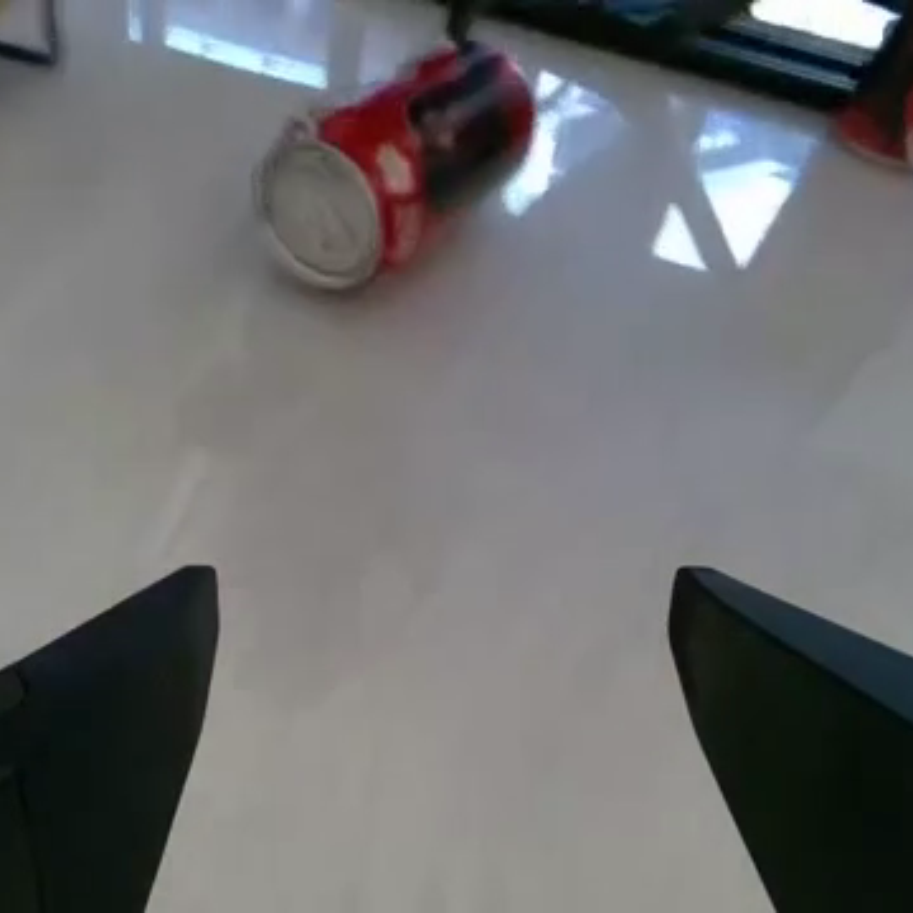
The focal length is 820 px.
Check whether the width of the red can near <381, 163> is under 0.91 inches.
nope
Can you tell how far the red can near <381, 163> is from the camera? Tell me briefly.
The camera is separated from the red can near <381, 163> by 10.6 inches.
